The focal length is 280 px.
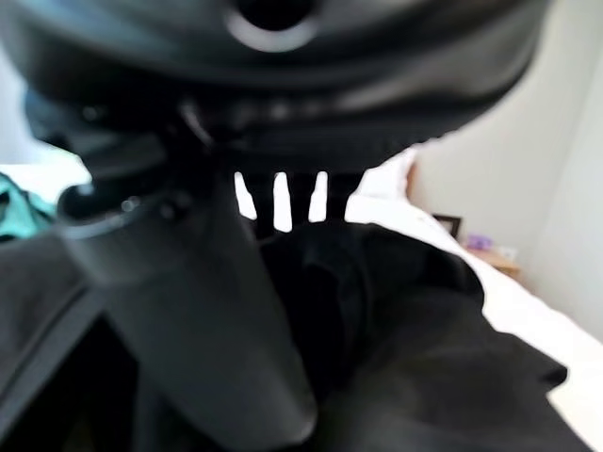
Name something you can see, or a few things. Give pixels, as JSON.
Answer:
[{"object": "pale wall", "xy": [557, 169]}, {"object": "black garment", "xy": [414, 359]}]

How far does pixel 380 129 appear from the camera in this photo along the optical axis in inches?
2.39

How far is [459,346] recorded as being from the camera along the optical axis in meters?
0.09

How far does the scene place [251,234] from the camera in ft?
0.24

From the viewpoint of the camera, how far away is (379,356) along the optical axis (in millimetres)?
89

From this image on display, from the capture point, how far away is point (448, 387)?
80mm

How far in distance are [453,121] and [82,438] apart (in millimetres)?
127

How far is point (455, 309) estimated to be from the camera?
0.346 feet

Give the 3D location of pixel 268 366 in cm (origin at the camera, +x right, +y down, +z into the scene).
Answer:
(-0.9, 3.3, 7.2)

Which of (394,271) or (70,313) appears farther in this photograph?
(394,271)

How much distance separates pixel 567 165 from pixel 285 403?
1.81m

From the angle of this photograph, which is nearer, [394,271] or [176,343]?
[176,343]

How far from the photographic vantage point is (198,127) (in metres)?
0.06

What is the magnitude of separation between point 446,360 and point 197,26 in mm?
103

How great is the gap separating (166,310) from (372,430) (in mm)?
61

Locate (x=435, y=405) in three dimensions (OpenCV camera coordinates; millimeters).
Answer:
(36, 46, 76)

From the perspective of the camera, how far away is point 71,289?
0.08 meters

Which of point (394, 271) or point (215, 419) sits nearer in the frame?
point (215, 419)
